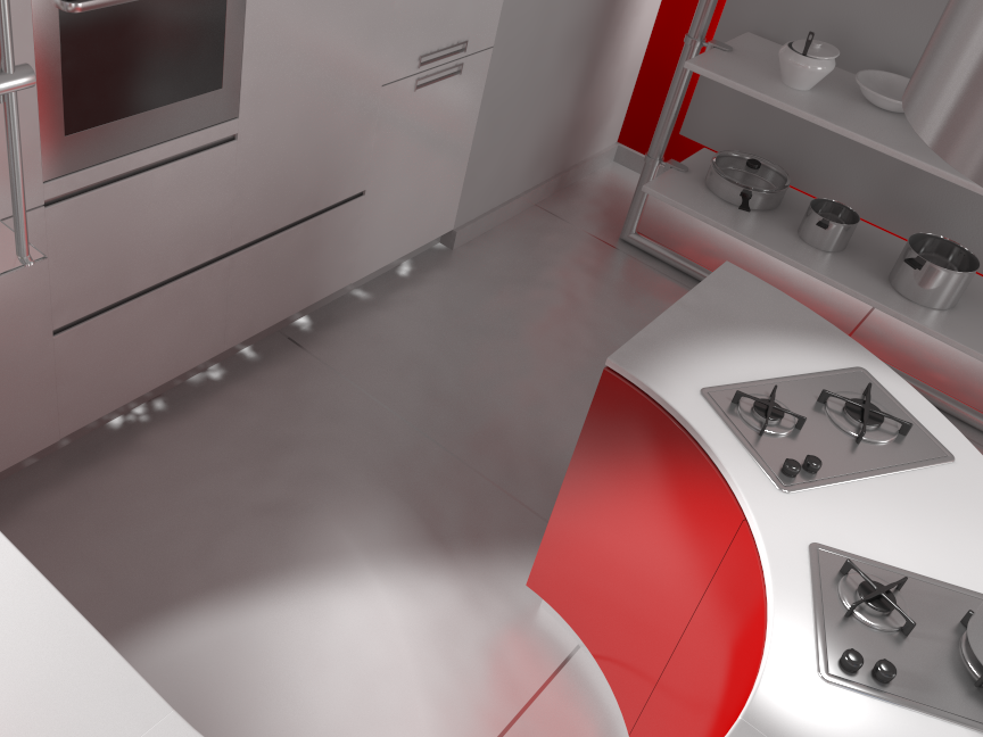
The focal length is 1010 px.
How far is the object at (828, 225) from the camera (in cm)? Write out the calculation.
Edges: (804, 215), (852, 235)
Physical span ≈ 19.1 cm
Apparent span = sqrt((852 - 804)^2 + (235 - 215)^2) = 52 px
Depth = focal length * physical span / apparent span = 1010 * 19.1 / 52 = 371.0 cm
